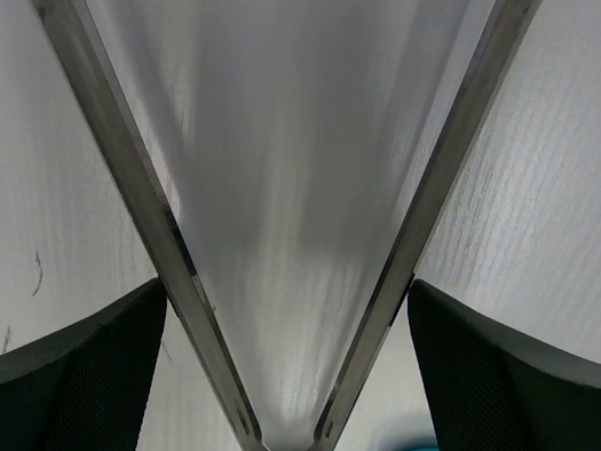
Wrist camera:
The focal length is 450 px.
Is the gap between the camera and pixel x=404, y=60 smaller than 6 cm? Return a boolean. False
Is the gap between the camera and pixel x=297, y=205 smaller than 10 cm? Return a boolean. False
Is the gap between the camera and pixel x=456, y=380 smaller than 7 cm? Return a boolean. False
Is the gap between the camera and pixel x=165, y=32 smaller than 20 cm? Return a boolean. True
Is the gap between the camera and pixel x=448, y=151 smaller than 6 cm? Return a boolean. False
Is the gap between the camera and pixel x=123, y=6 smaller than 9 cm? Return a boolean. False
